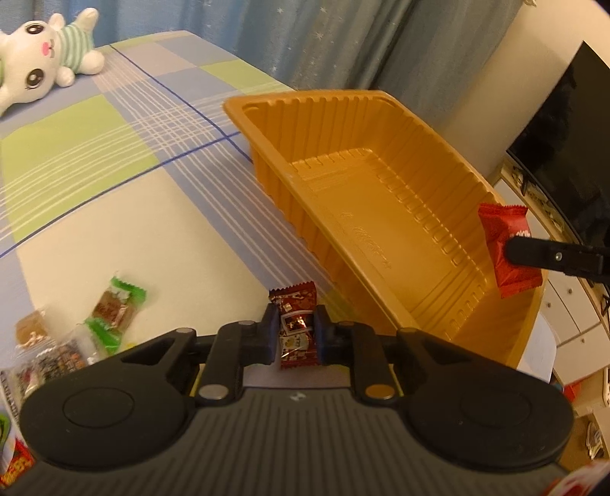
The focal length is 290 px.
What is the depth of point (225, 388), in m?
0.062
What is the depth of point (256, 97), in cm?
20.2
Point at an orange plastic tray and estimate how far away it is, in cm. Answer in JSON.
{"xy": [376, 192], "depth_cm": 27.9}
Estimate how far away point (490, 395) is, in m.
0.050
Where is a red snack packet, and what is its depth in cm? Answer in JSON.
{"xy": [297, 300], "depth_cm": 14.2}
